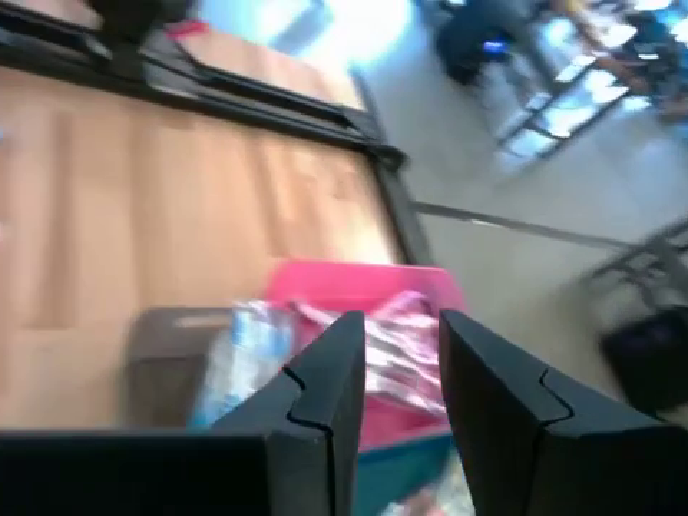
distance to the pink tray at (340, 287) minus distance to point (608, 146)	-163.2 in
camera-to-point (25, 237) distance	15.8 in
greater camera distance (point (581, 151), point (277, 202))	point (581, 151)
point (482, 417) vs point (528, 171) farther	point (528, 171)
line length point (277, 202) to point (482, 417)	20.9 in
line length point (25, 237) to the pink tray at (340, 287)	11.5 in
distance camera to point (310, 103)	27.6 in
